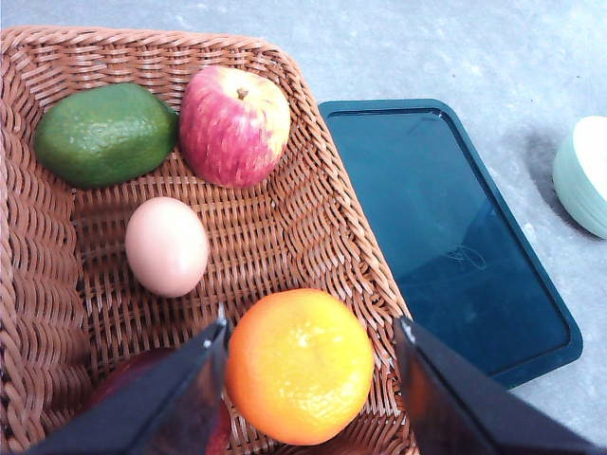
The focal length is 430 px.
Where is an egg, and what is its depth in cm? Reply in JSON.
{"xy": [165, 241], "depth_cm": 23.5}
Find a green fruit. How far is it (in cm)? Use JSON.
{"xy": [104, 136], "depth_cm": 24.2}
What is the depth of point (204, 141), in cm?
26.2
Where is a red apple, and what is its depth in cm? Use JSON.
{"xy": [234, 118], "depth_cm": 25.5}
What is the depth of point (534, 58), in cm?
58.6
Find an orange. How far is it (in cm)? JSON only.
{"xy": [300, 370], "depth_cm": 20.6}
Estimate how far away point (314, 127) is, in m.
0.295
